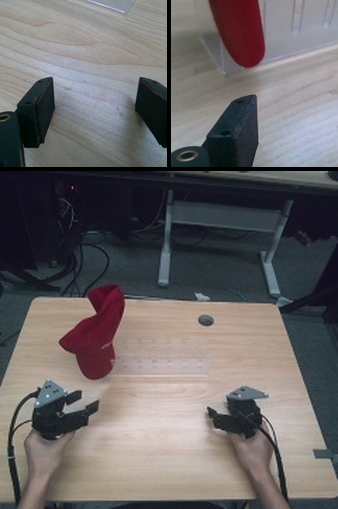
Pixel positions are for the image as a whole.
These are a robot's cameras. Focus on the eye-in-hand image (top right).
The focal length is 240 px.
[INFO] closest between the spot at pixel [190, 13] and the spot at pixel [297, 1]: The spot at pixel [297, 1].
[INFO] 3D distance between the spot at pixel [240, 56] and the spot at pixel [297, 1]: 7.9 centimetres.
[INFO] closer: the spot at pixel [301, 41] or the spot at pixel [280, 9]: The spot at pixel [280, 9].
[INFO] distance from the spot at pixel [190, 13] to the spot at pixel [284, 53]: 14.0 centimetres.
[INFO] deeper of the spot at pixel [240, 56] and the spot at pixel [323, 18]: The spot at pixel [323, 18].
